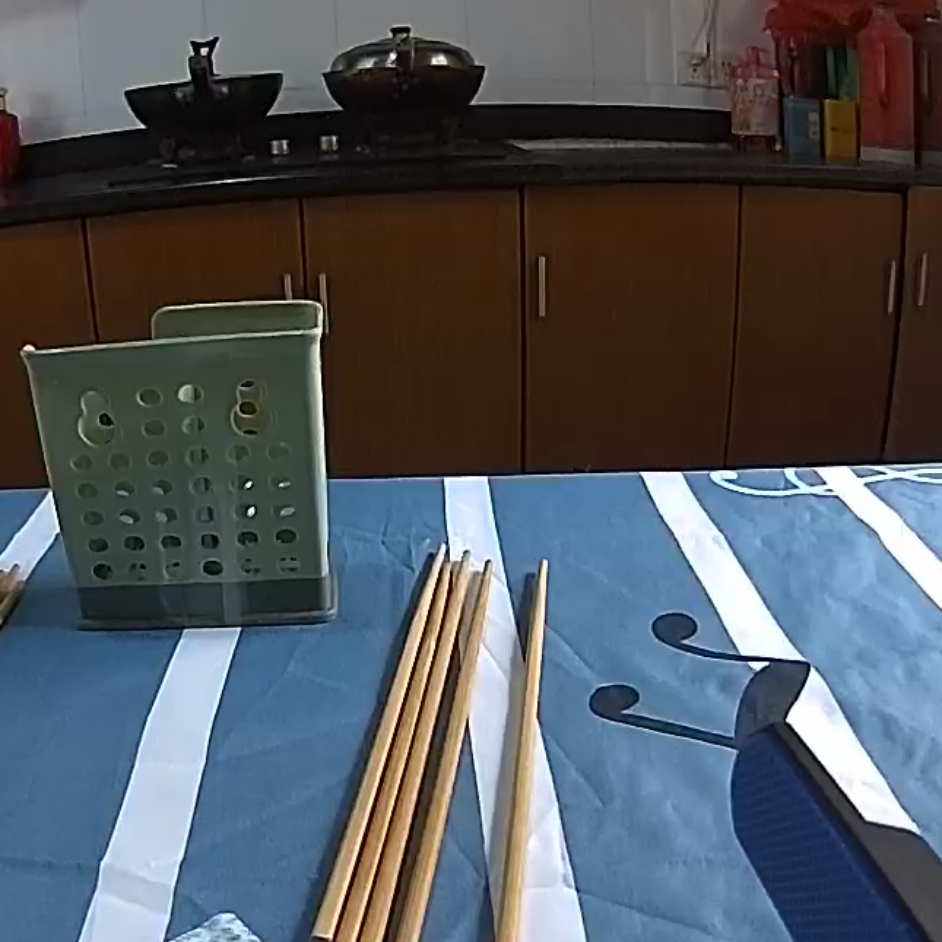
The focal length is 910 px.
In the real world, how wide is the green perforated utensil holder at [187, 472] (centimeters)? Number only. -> 12.8
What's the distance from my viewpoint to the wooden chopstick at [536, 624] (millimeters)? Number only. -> 413
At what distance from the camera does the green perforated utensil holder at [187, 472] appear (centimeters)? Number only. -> 40.4
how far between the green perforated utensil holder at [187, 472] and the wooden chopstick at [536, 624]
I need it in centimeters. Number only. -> 17.5
